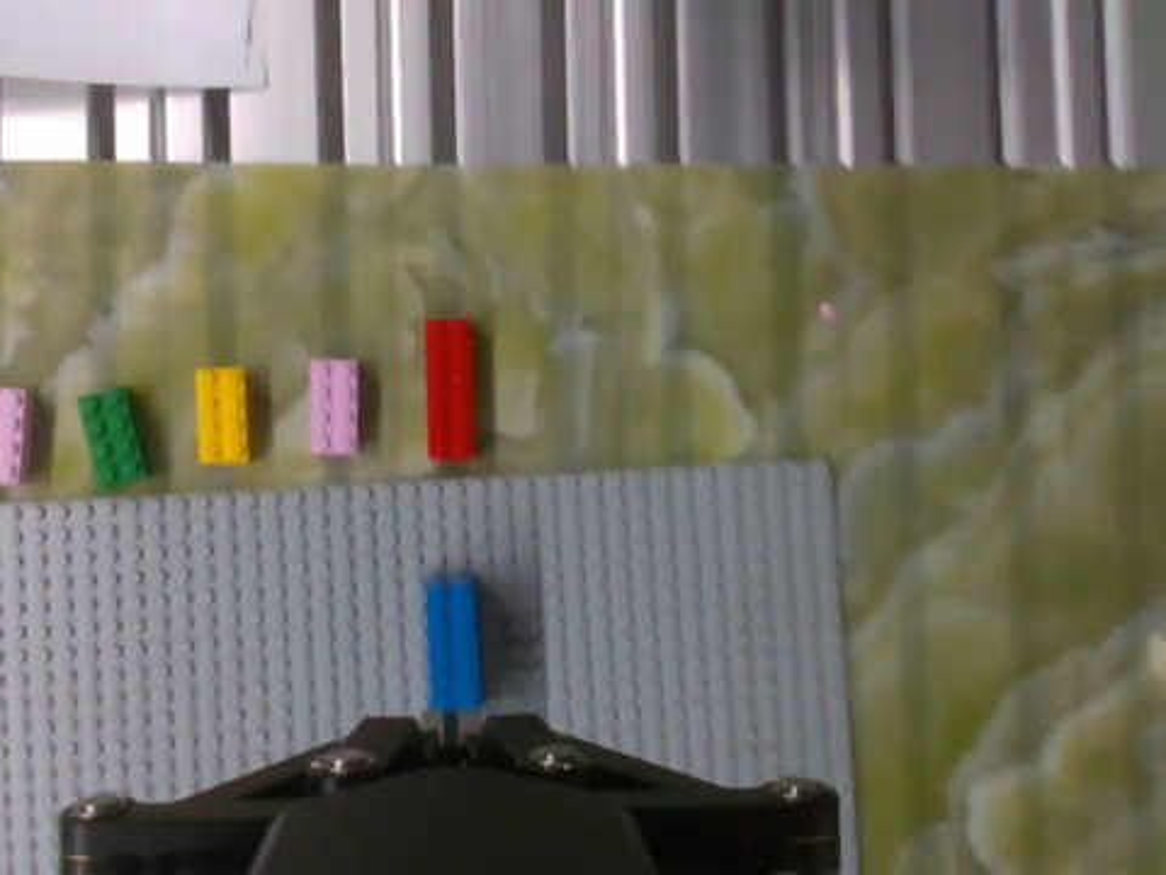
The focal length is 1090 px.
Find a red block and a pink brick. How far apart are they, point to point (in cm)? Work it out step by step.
Red block: at (448, 331), depth: about 37.2 cm
Pink brick: at (334, 373), depth: about 37.0 cm
Gap across the image: about 4.1 cm
Depth gap = 37.2 - 37.0 = 0.2 cm
Distance = sqrt(gap across the image^2 + depth gap^2) = sqrt(4.1^2 + 0.2^2) = 4.1 cm
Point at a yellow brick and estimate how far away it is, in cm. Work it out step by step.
Position in the image: (219, 385)
Edge pixels: (222, 368), (222, 463)
Apparent size = 463 - 368 = 95 px
True size: about 3.2 cm
Distance = focal length * true size / apparent size = 1090 * 3.2 / 95 = 36.7 cm
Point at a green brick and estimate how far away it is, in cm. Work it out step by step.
Position in the image: (108, 404)
Edge pixels: (102, 392), (122, 485)
Apparent size = sqrt((122 - 102)^2 + (485 - 392)^2) = 95 px
True size: about 3.2 cm
Distance = focal length * true size / apparent size = 1090 * 3.2 / 95 = 36.7 cm
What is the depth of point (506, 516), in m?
0.376
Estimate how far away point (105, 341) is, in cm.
37.7
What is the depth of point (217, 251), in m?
0.380
